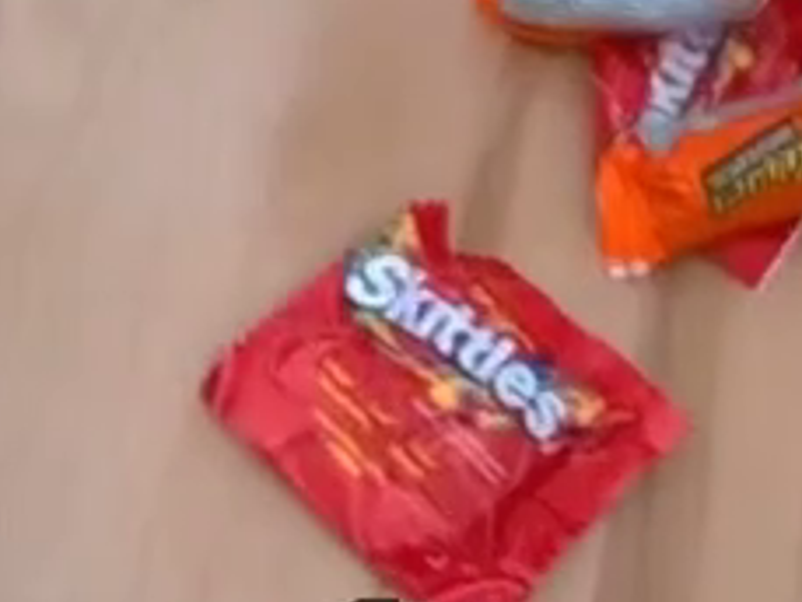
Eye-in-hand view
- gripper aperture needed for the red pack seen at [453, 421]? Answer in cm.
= 8.2
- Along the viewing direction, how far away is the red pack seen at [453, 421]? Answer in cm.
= 24.7
